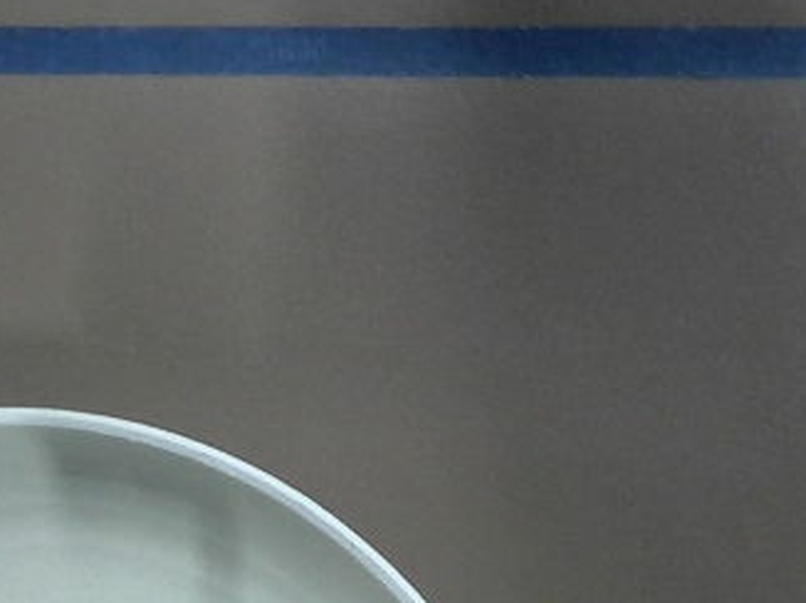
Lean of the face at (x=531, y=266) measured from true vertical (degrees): 90
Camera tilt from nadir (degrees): 4
